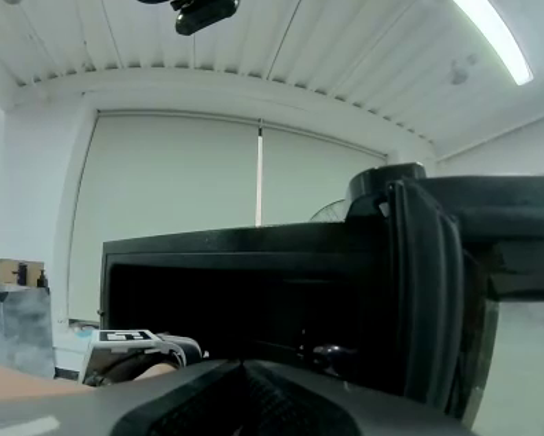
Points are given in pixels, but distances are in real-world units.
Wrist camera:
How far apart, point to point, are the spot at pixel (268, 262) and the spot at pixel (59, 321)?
2.14 metres.
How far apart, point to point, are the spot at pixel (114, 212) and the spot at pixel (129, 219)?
0.16 metres.
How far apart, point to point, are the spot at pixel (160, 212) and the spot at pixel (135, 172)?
0.46 metres.
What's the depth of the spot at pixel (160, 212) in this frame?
1.66 metres.
